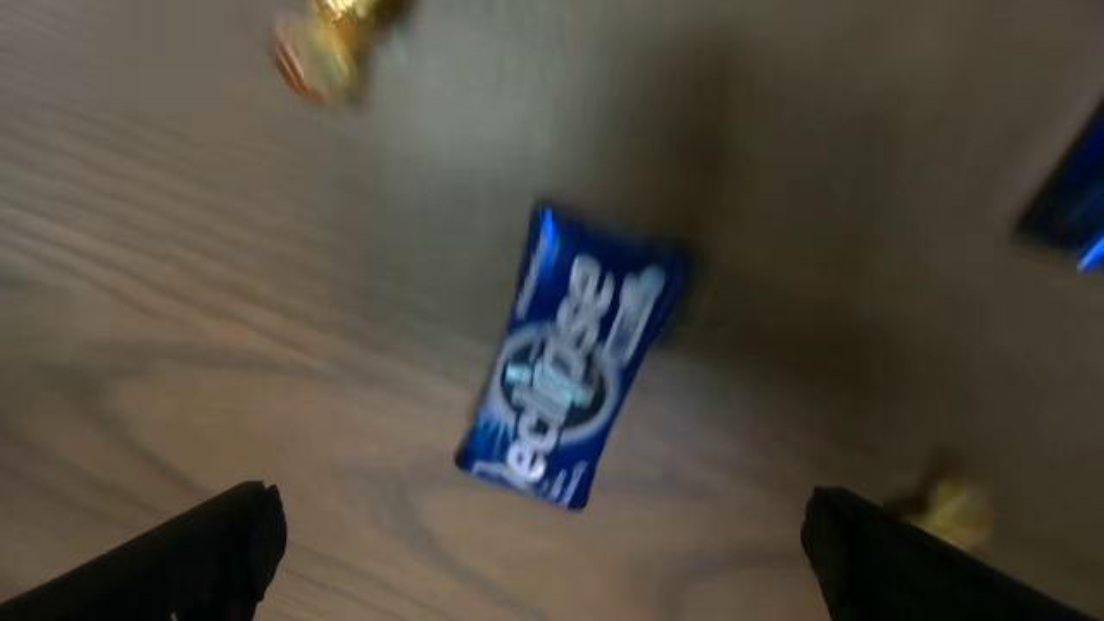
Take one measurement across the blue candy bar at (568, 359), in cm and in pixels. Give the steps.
Physical size ≈ 3.3 cm
Edges: (503, 338), (633, 381)
Size in pixels = √((633 - 503)² + (381 - 338)²) = 137 px
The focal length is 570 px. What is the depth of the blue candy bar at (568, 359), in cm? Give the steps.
Depth = focal length · physical size / size in pixels = 570 · 3.3 / 137 = 13.7 cm
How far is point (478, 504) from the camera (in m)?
0.181
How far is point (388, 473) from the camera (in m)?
0.182
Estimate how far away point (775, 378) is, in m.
0.154
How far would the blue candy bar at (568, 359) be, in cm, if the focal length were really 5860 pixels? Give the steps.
Depth = focal length · physical size / size in pixels = 5860 · 3.3 / 137 = 141.2 cm
